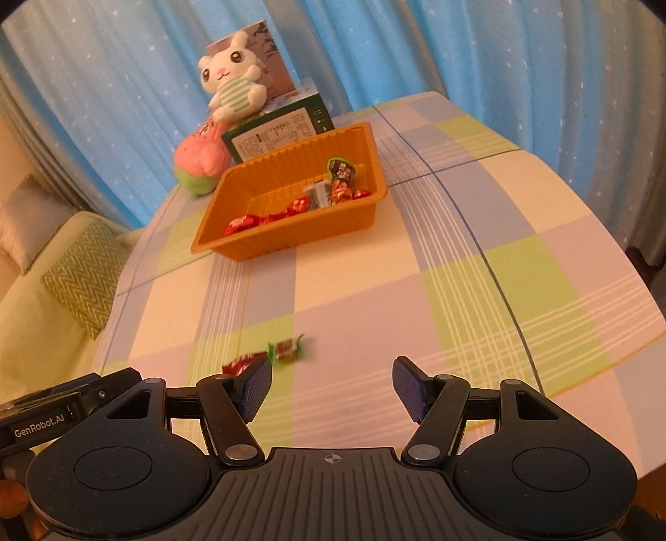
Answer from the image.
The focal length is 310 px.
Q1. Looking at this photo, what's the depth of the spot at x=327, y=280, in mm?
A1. 365

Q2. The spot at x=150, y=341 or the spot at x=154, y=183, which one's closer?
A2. spot at x=150, y=341

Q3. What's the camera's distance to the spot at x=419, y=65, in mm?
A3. 623

